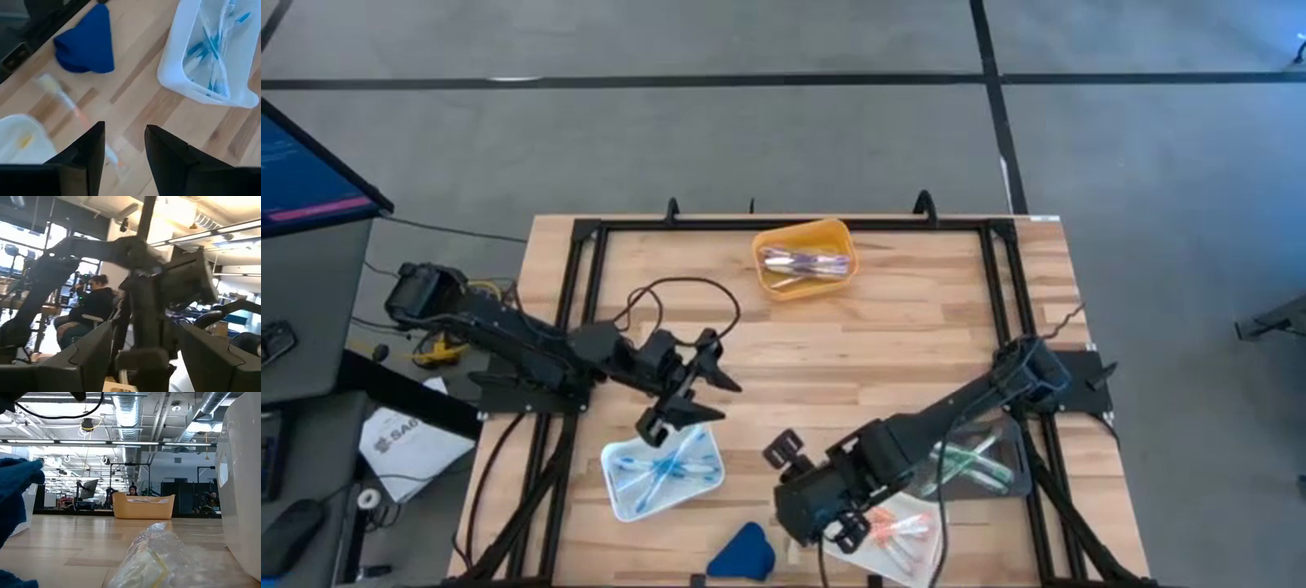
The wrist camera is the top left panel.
> Check: the white tray at x=180, y=81 lies to the left of the end effector? Answer yes or no.
no
> Looking down the gripper's axis, how far ahead of the tips is the white tray at x=180, y=81 (centimetres)?
approx. 15 centimetres
